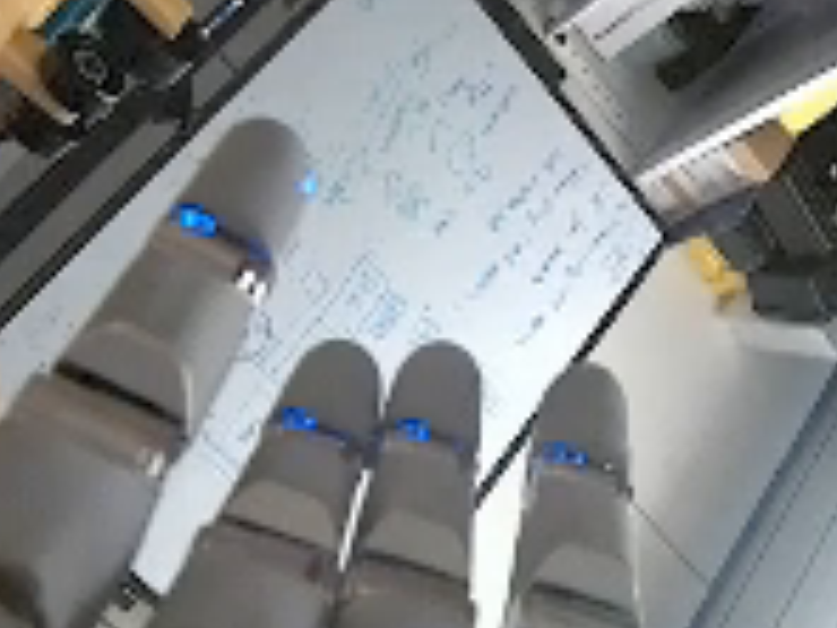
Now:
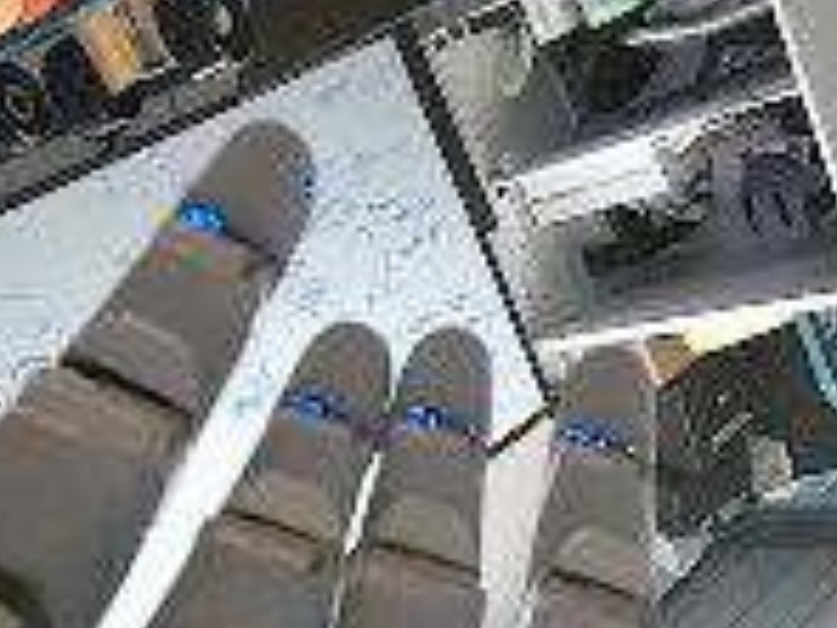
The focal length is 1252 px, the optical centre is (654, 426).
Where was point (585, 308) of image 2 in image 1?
[672, 128]
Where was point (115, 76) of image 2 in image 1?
[168, 20]
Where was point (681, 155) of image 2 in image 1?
out of view
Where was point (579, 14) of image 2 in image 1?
out of view
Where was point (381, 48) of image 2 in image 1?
out of view
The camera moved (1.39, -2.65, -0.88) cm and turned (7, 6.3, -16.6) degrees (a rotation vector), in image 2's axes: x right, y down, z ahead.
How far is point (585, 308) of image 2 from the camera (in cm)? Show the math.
Same point in image 1: (672, 128)
Lens distortion: small, but non-square pixels can throw off triangulation
Estimated depth ≈ 233.3 cm
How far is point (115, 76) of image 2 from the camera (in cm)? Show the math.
Same point in image 1: (168, 20)
Lens distortion: small, but non-square pixels can throw off triangulation
Estimated depth ≈ 76.8 cm
